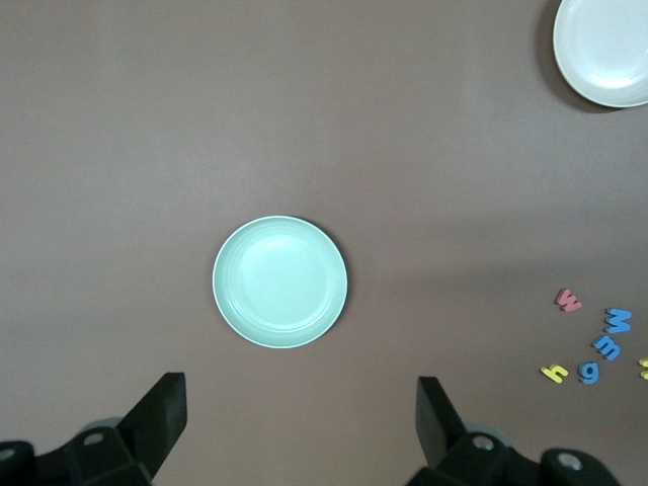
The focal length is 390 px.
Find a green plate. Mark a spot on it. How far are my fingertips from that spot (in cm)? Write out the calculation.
Where the fingertips would meet: pixel (302, 395), depth ≈ 16.4 cm
Green plate: pixel (279, 272), depth ≈ 60.0 cm
Forward = object depth - fingertip depth = 60.0 - 16.4 = 43.6 cm
Right of the fingertips ≈ -6.2 cm
Down from the fingertips ≈ -2.3 cm
Distance = √(forward² + right² + down²) = √(43.6² + (-6.2)² + (-2.3)²) = 44.1 cm
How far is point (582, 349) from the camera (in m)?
0.608
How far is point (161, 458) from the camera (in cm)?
12.9
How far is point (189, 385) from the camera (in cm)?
63.1
